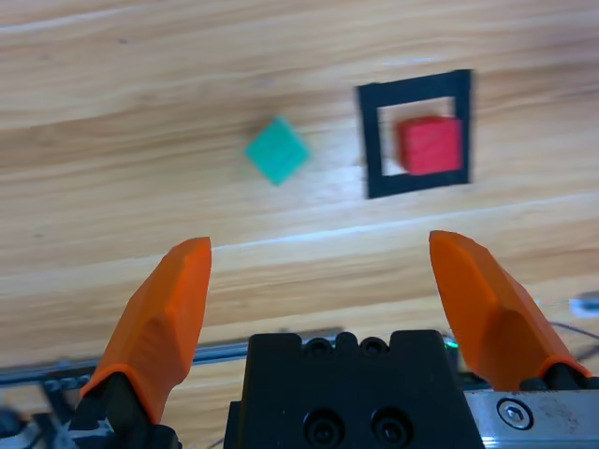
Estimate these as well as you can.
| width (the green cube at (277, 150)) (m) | 0.042 |
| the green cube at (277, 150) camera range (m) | 0.296 |
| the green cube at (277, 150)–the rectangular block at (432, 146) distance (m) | 0.125 |
